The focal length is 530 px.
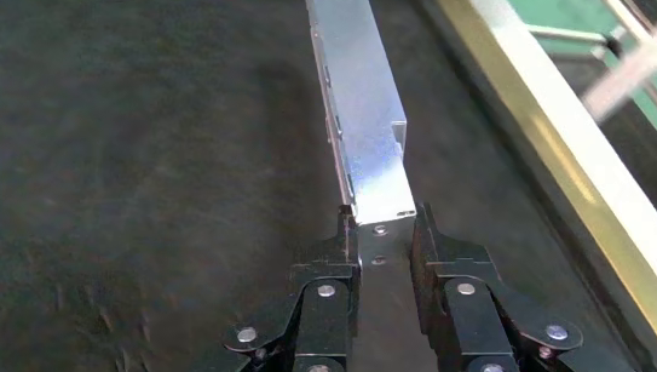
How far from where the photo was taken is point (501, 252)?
27.9cm

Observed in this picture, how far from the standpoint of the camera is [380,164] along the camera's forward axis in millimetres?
169

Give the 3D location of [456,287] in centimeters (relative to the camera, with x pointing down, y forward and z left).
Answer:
(2.4, 11.9, -3.0)

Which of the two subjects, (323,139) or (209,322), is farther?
(323,139)

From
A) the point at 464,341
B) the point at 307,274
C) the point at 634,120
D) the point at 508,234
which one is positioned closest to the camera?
the point at 464,341

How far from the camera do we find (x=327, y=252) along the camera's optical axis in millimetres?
144

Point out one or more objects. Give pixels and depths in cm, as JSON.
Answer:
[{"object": "black container", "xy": [82, 166], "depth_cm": 19.5}]

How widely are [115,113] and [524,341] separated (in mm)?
179

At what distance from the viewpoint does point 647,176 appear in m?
1.263

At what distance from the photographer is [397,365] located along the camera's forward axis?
0.212 metres

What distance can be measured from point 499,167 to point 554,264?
2.66 inches

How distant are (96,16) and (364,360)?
0.626 feet

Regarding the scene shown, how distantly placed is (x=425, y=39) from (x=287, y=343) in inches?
11.86

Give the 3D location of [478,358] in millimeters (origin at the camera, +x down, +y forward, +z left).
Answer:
(32, 95, -28)

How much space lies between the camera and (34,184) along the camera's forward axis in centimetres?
18.3

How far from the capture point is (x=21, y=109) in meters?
0.199

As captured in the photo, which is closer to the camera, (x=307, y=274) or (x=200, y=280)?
(x=307, y=274)

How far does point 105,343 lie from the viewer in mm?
162
